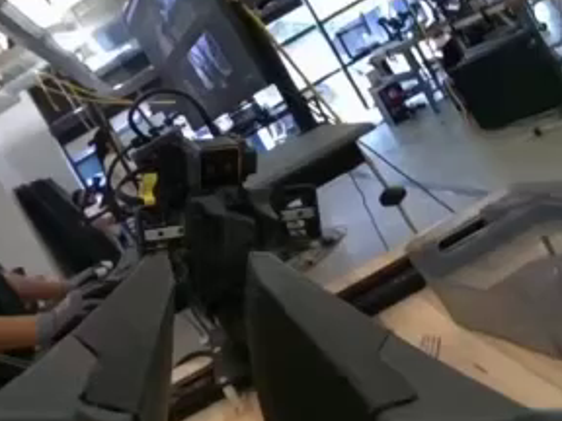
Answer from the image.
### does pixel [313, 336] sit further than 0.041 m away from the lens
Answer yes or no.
yes

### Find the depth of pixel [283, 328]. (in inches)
The depth is 3.7 in.

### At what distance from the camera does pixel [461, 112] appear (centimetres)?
550.6 cm or so.

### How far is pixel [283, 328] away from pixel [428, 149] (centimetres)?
The distance is about 536.4 cm.

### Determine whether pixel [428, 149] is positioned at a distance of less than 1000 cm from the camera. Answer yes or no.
yes

